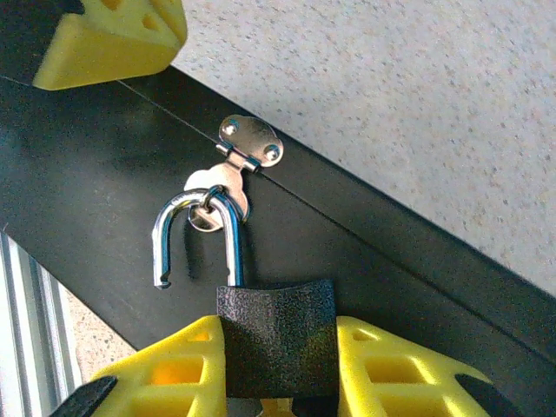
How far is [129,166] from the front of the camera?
0.382ft

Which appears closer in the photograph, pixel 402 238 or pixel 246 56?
pixel 402 238

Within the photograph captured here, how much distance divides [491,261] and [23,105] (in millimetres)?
173

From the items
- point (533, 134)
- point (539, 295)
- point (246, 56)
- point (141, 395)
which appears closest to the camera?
point (141, 395)

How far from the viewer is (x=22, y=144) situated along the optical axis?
0.131m

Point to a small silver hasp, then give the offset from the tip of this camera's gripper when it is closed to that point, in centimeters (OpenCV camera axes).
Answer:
(250, 143), offset (-1.0, -5.5, 1.1)

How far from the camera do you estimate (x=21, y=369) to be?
309 millimetres

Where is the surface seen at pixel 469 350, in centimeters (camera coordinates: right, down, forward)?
(5.2, 3.8, 9.1)

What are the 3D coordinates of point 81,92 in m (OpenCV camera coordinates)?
(-0.074, -0.045, 0.126)

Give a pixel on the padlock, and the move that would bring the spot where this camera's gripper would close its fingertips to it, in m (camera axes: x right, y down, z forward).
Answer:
(276, 335), offset (-0.002, -0.004, -0.010)

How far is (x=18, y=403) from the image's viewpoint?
30.4 cm

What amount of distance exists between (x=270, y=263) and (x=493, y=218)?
224 millimetres

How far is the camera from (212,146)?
0.353 feet

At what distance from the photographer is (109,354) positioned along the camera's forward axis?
298mm

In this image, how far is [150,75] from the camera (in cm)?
12.0

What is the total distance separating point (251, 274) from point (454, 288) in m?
0.057

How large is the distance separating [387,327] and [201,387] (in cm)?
5.5

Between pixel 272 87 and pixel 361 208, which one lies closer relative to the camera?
pixel 361 208

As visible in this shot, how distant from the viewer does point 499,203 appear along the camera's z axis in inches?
9.98
